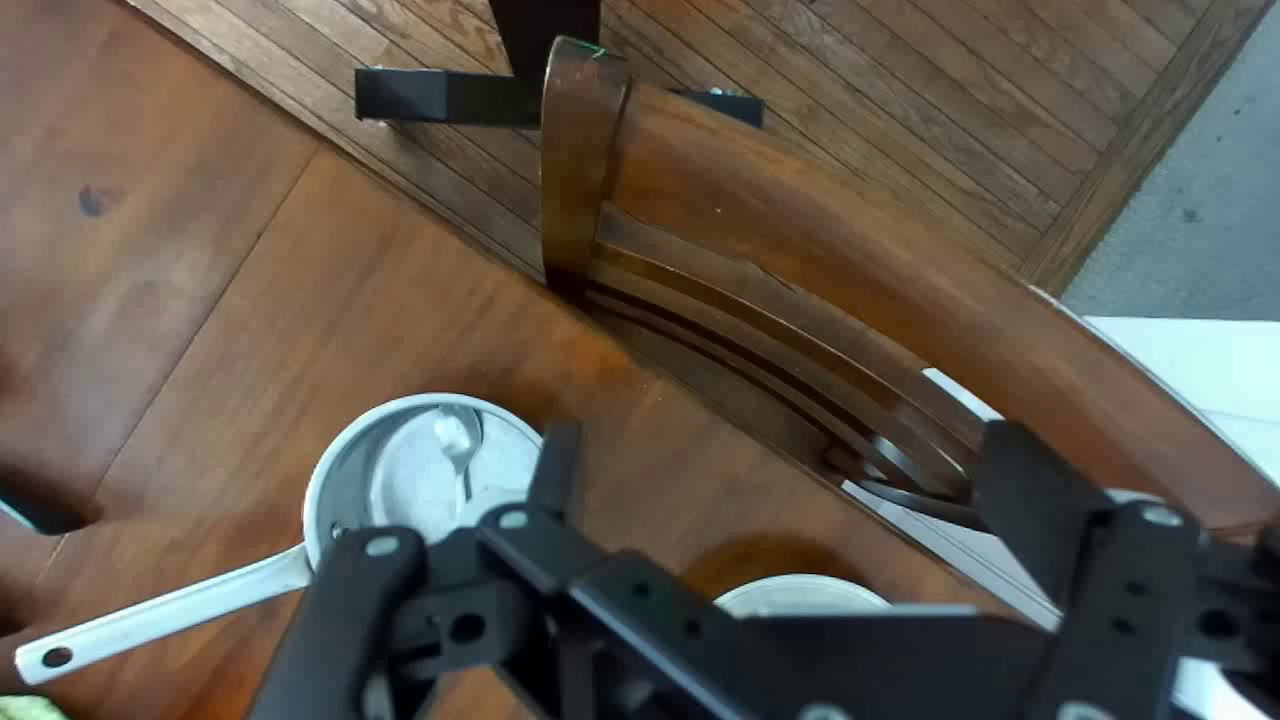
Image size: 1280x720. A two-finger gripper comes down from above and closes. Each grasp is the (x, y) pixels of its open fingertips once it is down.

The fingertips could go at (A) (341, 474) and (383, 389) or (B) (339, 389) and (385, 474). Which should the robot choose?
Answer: B

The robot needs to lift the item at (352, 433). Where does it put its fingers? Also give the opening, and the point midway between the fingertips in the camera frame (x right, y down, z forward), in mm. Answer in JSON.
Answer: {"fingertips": [[392, 380], [441, 503]], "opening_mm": 83, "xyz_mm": [-142, 50, 458]}

